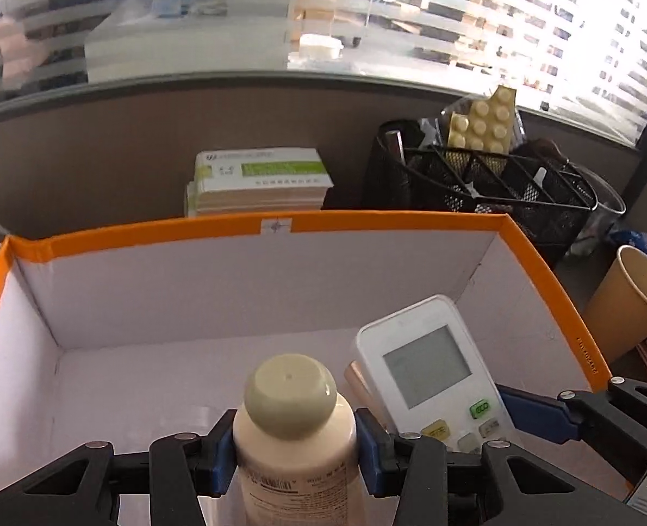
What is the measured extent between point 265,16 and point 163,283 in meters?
0.192

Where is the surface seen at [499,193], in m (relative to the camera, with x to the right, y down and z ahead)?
(0.145, -0.061, 0.312)

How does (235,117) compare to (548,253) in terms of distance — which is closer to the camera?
(235,117)

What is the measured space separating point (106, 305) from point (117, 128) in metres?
0.136

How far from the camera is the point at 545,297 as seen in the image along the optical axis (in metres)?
0.205

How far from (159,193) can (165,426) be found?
18.4 cm

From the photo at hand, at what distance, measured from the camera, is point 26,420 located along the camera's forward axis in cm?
15.8

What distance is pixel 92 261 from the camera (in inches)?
7.11

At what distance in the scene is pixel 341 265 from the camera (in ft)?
0.752

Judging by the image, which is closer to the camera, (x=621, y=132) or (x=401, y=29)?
(x=401, y=29)

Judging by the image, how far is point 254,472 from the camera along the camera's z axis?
10.6cm

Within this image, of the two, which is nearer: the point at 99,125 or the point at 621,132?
the point at 99,125

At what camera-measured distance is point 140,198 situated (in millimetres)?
302

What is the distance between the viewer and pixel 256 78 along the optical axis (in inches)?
10.50

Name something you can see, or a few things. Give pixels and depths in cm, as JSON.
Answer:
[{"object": "orange-rimmed white box", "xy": [246, 228], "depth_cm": 19.6}, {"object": "cream bottle", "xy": [295, 445], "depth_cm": 10.5}, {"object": "green-and-white carton", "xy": [260, 187], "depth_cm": 27.4}, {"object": "remote", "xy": [431, 369], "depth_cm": 17.0}]

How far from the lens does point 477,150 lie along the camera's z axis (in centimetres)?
30.5

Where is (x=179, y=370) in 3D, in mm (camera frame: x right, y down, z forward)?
(-91, 66, 238)

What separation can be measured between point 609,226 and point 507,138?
16.1 centimetres
